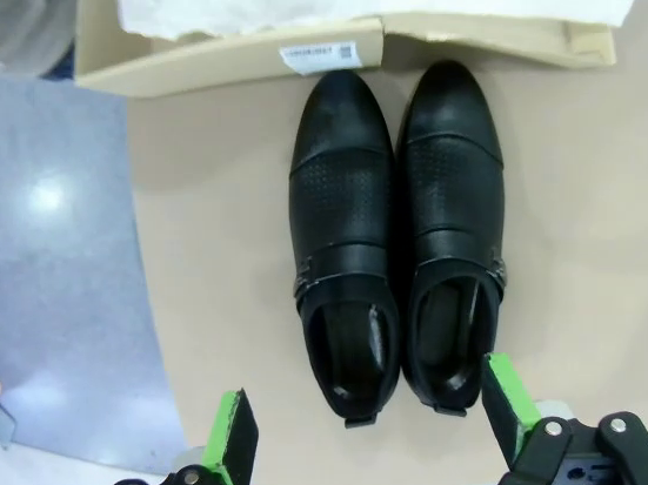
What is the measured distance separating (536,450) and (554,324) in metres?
0.341

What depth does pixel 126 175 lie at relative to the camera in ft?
4.143

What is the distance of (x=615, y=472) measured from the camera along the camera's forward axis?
0.069 metres

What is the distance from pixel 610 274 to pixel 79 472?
2.139 metres

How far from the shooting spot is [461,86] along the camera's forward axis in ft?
1.007

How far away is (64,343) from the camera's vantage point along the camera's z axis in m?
1.427

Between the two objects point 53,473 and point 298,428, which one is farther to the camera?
point 53,473

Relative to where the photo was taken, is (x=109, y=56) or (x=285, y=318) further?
(x=285, y=318)

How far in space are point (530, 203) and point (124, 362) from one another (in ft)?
4.845

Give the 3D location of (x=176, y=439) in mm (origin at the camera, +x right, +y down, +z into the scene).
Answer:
(-567, 743, 1430)

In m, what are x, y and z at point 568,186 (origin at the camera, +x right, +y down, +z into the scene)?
(0.221, -0.053, 0.339)

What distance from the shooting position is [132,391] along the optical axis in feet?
4.666

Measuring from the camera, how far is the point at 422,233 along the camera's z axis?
29.5cm

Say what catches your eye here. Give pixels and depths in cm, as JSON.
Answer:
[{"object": "shoes", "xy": [394, 241], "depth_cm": 30.2}, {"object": "box", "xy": [216, 62], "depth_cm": 27.4}]

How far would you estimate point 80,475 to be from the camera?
1.541m

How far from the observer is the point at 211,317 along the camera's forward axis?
398 millimetres

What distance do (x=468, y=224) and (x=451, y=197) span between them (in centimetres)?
2.4
